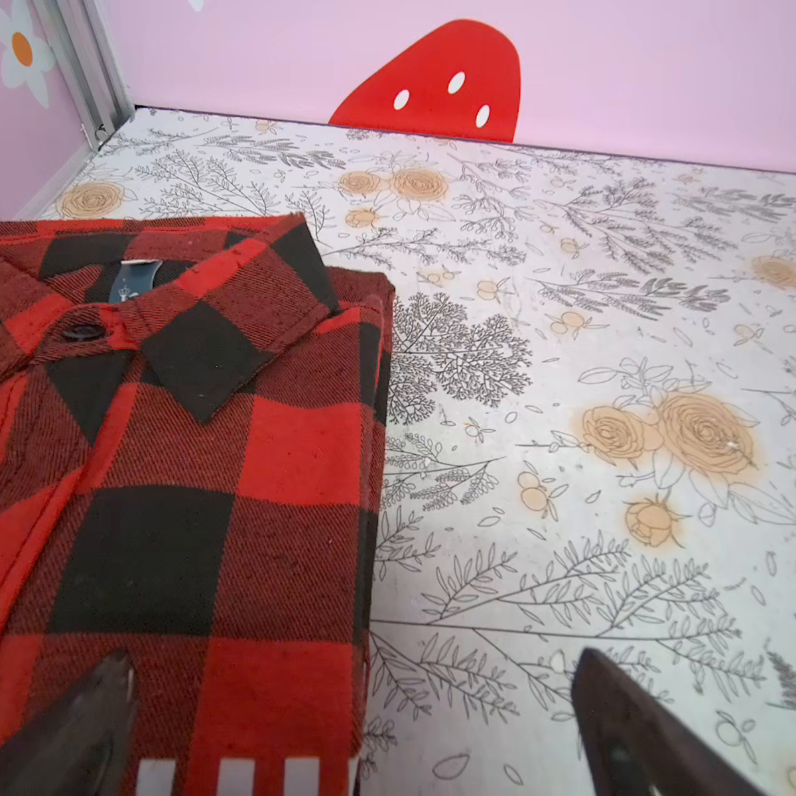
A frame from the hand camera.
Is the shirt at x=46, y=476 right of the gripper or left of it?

left

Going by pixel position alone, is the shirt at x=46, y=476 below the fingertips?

no

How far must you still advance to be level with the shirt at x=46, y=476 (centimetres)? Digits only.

4.6

